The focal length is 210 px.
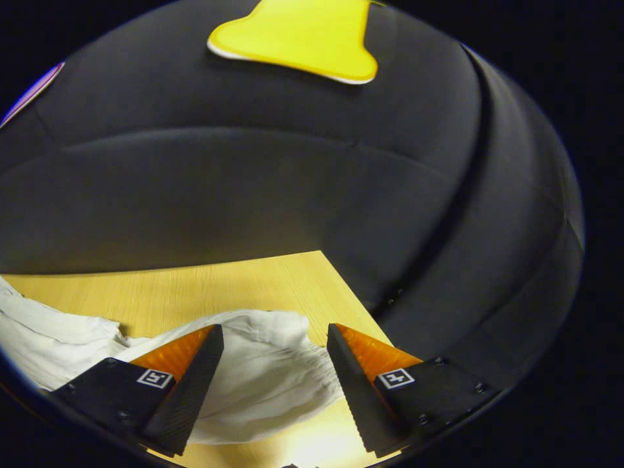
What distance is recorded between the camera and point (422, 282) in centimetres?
37.7

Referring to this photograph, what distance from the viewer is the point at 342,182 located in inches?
11.44

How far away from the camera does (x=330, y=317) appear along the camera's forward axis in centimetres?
25.5

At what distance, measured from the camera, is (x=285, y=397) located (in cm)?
13.9

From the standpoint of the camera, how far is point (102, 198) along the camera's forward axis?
5.40 inches

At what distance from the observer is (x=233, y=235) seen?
27.9 cm

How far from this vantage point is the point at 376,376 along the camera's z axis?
75mm

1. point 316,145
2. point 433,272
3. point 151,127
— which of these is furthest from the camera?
point 433,272

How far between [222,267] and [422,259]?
37.5 cm

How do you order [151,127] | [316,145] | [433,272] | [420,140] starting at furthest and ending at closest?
[433,272], [420,140], [316,145], [151,127]

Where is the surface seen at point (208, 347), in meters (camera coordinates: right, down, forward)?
(-0.060, 0.080, 0.099)

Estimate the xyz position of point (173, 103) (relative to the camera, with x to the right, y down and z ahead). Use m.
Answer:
(-0.113, -0.135, 0.117)

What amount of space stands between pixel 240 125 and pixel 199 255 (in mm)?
220

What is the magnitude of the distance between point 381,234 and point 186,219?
1.077 ft

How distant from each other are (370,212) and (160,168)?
32.7 centimetres

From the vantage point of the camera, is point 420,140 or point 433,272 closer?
point 420,140

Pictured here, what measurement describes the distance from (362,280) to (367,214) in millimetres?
167

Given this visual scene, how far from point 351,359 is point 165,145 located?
243 millimetres

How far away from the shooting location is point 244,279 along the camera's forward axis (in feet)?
0.959

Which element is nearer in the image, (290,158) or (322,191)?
(290,158)

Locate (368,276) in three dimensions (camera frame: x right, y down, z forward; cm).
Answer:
(12.3, 10.1, 42.7)

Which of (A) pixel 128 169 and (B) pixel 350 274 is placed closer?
(A) pixel 128 169

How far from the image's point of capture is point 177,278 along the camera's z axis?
10.13 inches
